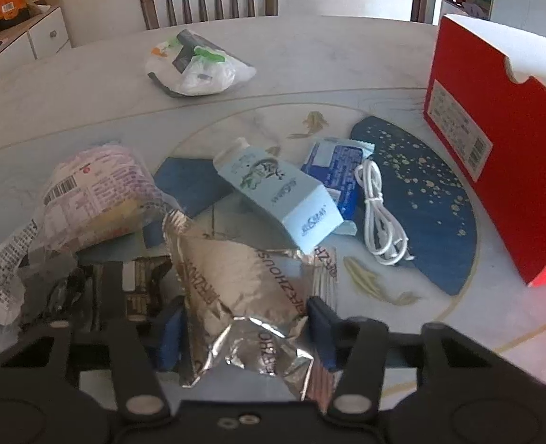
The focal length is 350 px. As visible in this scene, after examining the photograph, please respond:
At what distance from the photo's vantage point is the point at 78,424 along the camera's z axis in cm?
4.5

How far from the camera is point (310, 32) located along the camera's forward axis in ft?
1.582

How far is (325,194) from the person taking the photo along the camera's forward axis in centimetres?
18.3

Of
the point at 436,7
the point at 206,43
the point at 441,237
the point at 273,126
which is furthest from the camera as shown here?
the point at 436,7

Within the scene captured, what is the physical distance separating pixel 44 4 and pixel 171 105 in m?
0.989

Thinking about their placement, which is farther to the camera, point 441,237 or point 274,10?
point 274,10

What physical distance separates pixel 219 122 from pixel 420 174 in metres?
0.181

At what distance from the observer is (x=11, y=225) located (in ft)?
0.753

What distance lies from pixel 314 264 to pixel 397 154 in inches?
6.71

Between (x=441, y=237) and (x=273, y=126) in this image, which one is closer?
(x=441, y=237)

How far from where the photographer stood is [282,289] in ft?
0.449

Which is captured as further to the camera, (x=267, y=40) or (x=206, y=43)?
(x=267, y=40)

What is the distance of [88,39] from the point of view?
1015mm

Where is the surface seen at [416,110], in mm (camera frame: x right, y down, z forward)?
(150, -115, 332)

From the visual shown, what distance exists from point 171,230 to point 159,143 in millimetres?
161

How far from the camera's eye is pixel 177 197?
0.808 feet

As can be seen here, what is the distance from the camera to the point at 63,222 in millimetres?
178

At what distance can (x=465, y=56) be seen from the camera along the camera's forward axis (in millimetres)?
230

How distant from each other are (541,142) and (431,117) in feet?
0.487

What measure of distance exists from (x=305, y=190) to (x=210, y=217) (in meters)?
0.080

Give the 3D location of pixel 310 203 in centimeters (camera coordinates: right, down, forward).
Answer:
(1.9, -1.0, 18.0)

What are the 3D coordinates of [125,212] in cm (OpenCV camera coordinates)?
(-8.9, -0.5, 20.2)

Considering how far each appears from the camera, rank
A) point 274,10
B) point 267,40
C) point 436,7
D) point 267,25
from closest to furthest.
point 267,40
point 267,25
point 274,10
point 436,7
